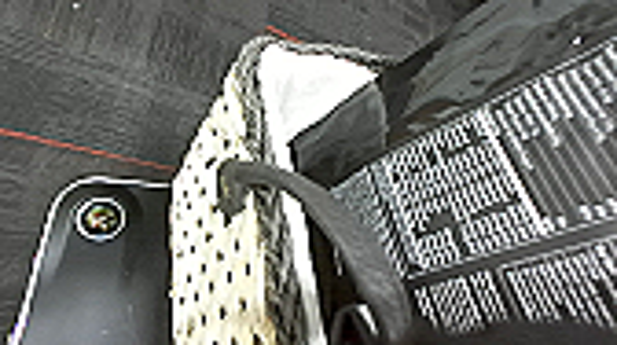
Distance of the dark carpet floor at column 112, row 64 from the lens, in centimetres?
Approximately 66.4 centimetres.
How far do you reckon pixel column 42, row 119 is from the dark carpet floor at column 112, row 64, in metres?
About 0.167 metres.
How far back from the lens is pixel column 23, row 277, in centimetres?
It's roughly 56.7 centimetres from the lens.
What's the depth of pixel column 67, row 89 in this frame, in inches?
I'd estimate 24.5 inches.
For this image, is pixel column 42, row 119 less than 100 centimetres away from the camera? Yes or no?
Yes.
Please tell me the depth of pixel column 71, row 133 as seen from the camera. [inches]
24.4 inches, roughly.
